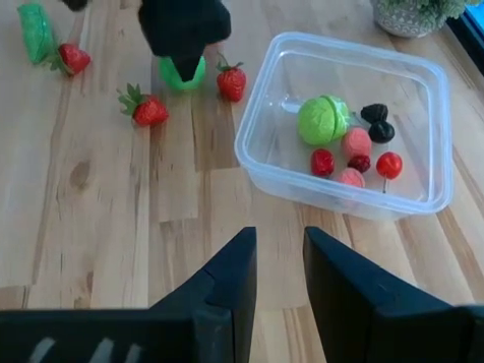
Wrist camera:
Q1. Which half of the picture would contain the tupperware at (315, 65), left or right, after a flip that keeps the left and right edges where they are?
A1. right

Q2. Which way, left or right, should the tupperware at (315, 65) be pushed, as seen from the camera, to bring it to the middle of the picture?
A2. left

